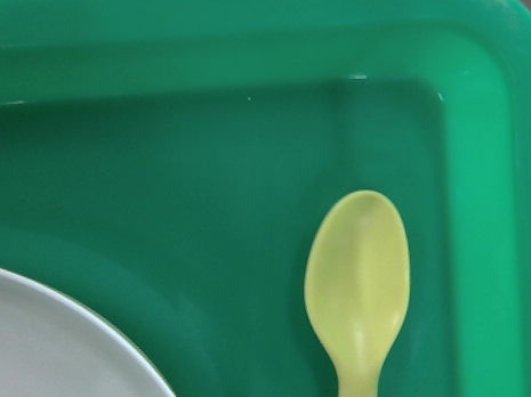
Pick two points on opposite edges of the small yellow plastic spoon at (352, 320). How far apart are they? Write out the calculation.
Real size ~ 2.8 cm
Edge pixels: (310, 320), (404, 320)
Size in the image = 404 - 310 = 94 px
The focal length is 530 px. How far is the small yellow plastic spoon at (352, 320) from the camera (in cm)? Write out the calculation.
Distance = focal length * real size / size in the image = 530 * 2.8 / 94 = 15.8 cm
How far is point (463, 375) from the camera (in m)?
0.17
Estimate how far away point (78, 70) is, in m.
0.15
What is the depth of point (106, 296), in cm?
17.1
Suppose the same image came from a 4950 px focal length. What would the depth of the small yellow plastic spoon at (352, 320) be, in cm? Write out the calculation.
Distance = focal length * real size / size in the image = 4950 * 2.8 / 94 = 147.4 cm
